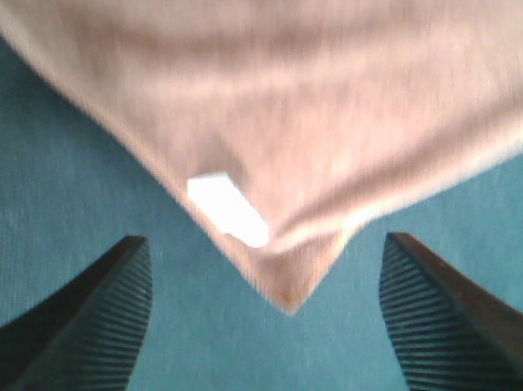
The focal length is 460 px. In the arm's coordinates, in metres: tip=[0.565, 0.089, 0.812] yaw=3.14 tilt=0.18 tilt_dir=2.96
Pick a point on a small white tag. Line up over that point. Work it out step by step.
Small white tag: pixel (213, 193)
Spot straight below the gripper: (228, 147)
Offset right in the image ≈ -0.007 m
Offset up in the image ≈ -0.021 m
Image right, in the arm's axes = (cos(yaw), sin(yaw)) = (cos(3.14), sin(3.14)) = (-1.000, 0.002)
Image up, in the arm's axes = (-sin(yaw), cos(yaw)) = (-0.002, -1.000)
Move = offset right · image right + offset up · image up = -0.007 · (-1.000, 0.002) + (-0.021) · (-0.002, -1.000) = (0.007, 0.021) m
New position = tip + move = (0.565, 0.089) + (0.007, 0.021) = (0.572, 0.110) m
Length of the move = √(0.007² + 0.021²) = 0.022 m
Lined up before the move (within 0.02 m)? 0.022 ≥ 0.02, so no
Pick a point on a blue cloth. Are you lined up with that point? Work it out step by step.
Blue cloth: pixel (58, 191)
Spot straight below the gripper: (228, 147)
Offset right in the image ≈ -0.070 m
Offset up in the image ≈ -0.015 m
Image right, in the arm's axes = (cos(yaw), sin(yaw)) = (cos(3.14), sin(3.14)) = (-1.000, 0.002)
Image up, in the arm's axes = (-sin(yaw), cos(yaw)) = (-0.002, -1.000)
Move = offset right · image right + offset up · image up = -0.070 · (-1.000, 0.002) + (-0.015) · (-0.002, -1.000) = (0.070, 0.015) m
New position = tip + move = (0.565, 0.089) + (0.070, 0.015) = (0.635, 0.104) m
Length of the move = √(0.070² + 0.015²) = 0.072 m
Lined up (within 0.02 m)? 0.072 ≥ 0.02, so no
